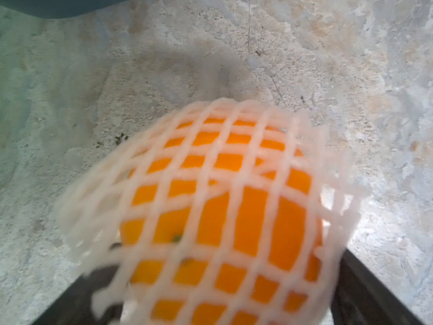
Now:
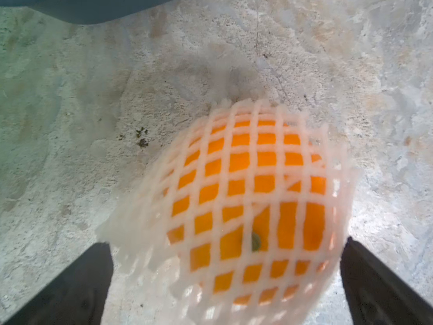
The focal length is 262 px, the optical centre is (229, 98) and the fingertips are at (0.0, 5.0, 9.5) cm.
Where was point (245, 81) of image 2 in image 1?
[236, 81]
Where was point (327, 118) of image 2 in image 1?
[326, 122]
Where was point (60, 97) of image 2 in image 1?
[29, 100]
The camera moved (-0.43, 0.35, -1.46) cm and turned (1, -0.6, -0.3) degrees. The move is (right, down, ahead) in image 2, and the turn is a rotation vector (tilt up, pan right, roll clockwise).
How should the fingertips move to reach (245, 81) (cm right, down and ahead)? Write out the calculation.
Same point in image 1: (236, 81)
Lens distortion: small
Without the rotation = (236, 81) rotated by (-1, 0.6, 0.3) degrees = (239, 86)
Shift in x = 239 - 245 = -6 px, too small to triangulate
Estimated depth ≈ 15.1 cm
Right of the camera = (x - centre x) × depth / focal length = (245 - 229) × 15.1 / 262 = 0.9 cm
Down from the camera = (y - centre y) × depth / focal length = (81 - 98) × 15.1 / 262 = -1.0 cm
From the fingertips = (right, down, depth) - fingertips = (0.9, -1.0, 15.1) - (0.0, 5.0, 9.5) = (0.9, -6.0, 5.6) cm
Would closing now pinch that exact spot? no
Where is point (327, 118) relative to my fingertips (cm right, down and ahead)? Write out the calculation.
Same point in image 1: (326, 122)
Lens distortion: small
Without the rotation = (326, 122) rotated by (-1, 0.6, 0.3) degrees = (329, 127)
Shift in y = 127 - 118 = 9 px, too small to triangulate
Estimated depth ≈ 15.2 cm
Right of the camera = (x - centre x) × depth / focal length = (327 - 229) × 15.2 / 262 = 5.7 cm
Down from the camera = (y - centre y) × depth / focal length = (118 - 98) × 15.2 / 262 = 1.2 cm
From the fingertips = (right, down, depth) - fingertips = (5.7, 1.2, 15.2) - (0.0, 5.0, 9.5) = (5.7, -3.8, 5.7) cm
Would closing now pinch that exact spot? no
